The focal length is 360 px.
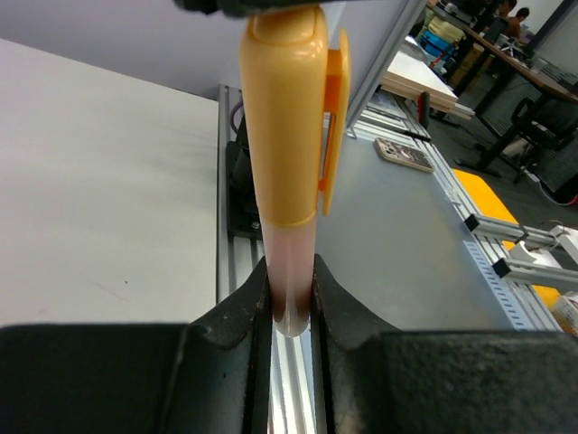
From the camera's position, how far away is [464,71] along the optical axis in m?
4.062

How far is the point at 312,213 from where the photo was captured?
8.9 cm

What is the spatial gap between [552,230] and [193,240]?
808 millimetres

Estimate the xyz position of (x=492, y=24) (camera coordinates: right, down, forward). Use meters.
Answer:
(1.942, -1.891, 3.435)

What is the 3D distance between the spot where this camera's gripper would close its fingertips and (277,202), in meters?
0.072

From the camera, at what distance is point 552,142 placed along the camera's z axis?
3.542 metres

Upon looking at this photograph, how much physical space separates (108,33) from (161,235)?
442mm

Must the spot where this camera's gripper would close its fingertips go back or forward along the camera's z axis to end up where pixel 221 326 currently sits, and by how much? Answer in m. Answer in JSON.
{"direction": "back", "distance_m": 0.070}

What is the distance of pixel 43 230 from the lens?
14.18 inches

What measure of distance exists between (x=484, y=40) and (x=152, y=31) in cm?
367.0

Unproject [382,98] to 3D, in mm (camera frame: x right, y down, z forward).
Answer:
(261, -356, 1050)

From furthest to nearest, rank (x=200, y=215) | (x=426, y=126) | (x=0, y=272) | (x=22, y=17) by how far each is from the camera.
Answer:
1. (x=426, y=126)
2. (x=22, y=17)
3. (x=200, y=215)
4. (x=0, y=272)

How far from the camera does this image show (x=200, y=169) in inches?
20.54

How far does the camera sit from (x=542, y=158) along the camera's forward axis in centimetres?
405.5

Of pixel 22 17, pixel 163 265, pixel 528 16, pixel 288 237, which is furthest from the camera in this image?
pixel 528 16

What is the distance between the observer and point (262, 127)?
67 millimetres

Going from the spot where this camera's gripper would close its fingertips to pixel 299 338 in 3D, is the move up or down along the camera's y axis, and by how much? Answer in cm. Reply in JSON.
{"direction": "down", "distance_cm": 11.4}

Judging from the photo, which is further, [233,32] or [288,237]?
[233,32]

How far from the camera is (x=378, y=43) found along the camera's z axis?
714 millimetres

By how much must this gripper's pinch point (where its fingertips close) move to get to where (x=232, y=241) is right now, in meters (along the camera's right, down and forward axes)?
(-0.077, 0.012, 0.301)

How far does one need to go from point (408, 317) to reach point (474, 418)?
1.592 feet

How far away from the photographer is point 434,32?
432.6cm

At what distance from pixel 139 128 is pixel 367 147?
1.555 feet

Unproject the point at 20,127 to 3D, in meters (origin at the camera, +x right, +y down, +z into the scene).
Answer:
(-0.345, -0.113, 0.441)

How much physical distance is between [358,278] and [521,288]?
360 millimetres

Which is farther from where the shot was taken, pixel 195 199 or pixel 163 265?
pixel 195 199

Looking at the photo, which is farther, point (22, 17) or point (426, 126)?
point (426, 126)
